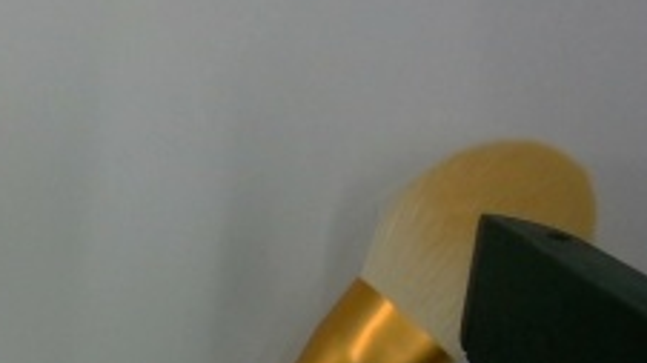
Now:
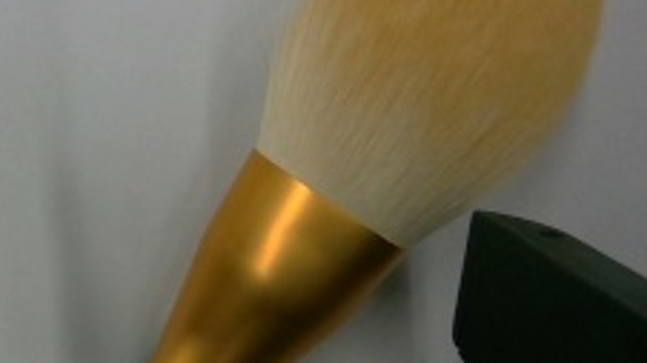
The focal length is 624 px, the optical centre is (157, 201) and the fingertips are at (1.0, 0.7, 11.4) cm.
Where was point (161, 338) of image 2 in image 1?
out of view
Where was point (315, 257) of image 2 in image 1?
[395, 354]
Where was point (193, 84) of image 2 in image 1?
[318, 227]
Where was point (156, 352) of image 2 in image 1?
out of view
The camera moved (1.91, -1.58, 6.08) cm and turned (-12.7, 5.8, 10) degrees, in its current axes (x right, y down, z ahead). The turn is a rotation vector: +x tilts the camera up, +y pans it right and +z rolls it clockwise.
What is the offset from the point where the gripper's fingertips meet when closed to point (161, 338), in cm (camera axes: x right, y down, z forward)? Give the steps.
Match in image 1: out of view, so can't triangulate
Depth ≈ 11.9 cm
Right of the camera = (x − centre x) × depth / focal length = (161 − 157) × 11.9 / 624 = 0.1 cm
Down from the camera = (y − centre y) × depth / focal length = (338 − 201) × 11.9 / 624 = 2.6 cm
From the fingertips = (right, down, depth) − fingertips = (0.1, 2.6, 11.9) − (1.0, 0.7, 11.4) = (-0.9, 1.9, 0.5) cm
Between the fingers? no
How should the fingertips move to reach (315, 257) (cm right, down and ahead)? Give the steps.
Match in image 1: (395, 354)
Lens distortion: small
Corrected for the turn = (395, 354) rotated by (12.7, -5.8, -10) degrees = (331, 175)
Disparity in y = 175 − 257 = -82 px
Pixels from centre = 175 − 201 = -26 px
Depth = (focal length × move down − pixels from centre × move ahead) / disparity = (624 × (-1.58) − (-26) × 6.08) / (-82) = (-985.92 − (-158.08)) / (-82) = -827.84 / (-82) = 10.1 cm
Right of the camera = (x − centre x) × depth / focal length = (315 − 157) × 10.1 / 624 = 2.6 cm
Down from the camera = (y − centre y) × depth / focal length = (257 − 201) × 10.1 / 624 = 0.9 cm
From the fingertips = (right, down, depth) − fingertips = (2.6, 0.9, 10.1) − (1.0, 0.7, 11.4) = (1.6, 0.2, -1.3) cm
Between the fingers? yes
